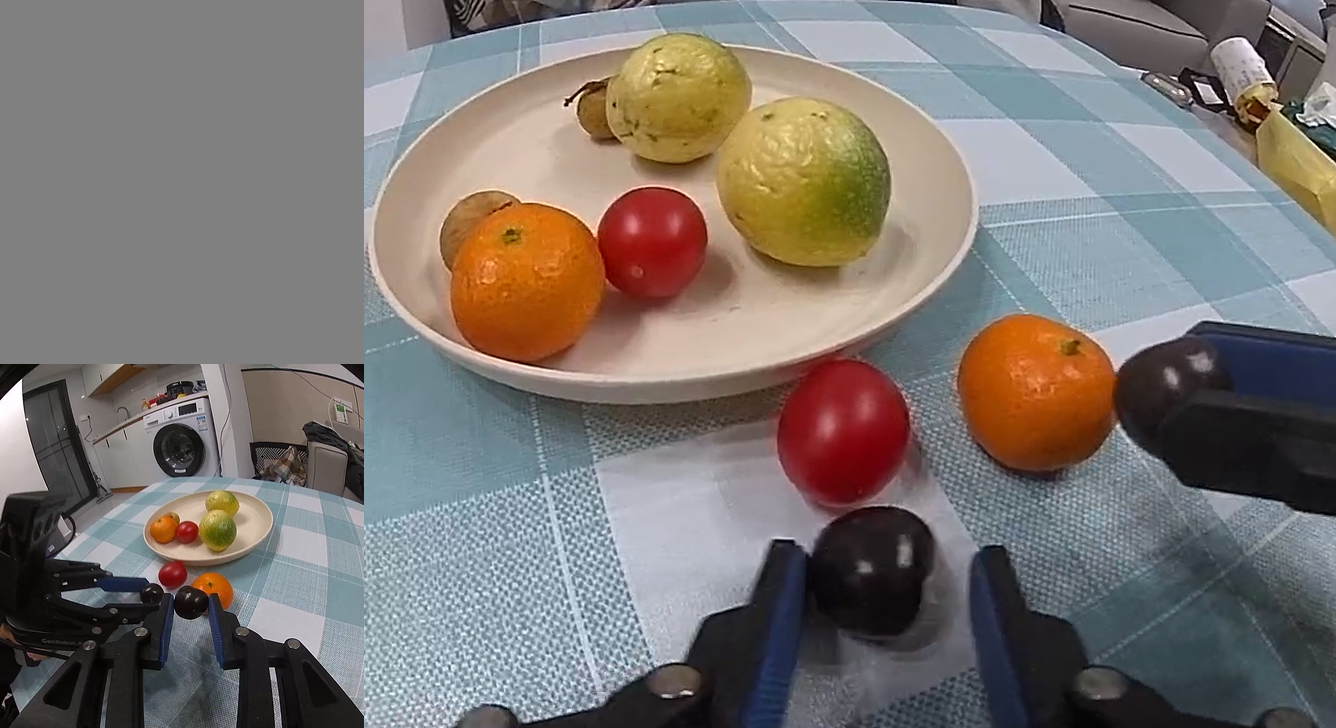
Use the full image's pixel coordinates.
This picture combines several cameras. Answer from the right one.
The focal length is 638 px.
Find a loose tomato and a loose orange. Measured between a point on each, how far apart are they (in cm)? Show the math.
Loose tomato: pixel (843, 429), depth: about 12.7 cm
Loose orange: pixel (1037, 393), depth: about 14.0 cm
Difference across the image: about 4.3 cm
Depth difference = 14.0 - 12.7 = 1.3 cm
Distance = sqrt(difference across the image^2 + depth difference^2) = sqrt(4.3^2 + 1.3^2) = 4.5 cm
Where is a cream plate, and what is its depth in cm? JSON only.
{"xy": [926, 288], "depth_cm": 15.5}
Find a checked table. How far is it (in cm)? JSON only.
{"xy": [388, 494], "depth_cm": 11.8}
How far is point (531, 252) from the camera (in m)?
0.128
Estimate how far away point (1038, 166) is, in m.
0.277
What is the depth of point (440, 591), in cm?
10.8
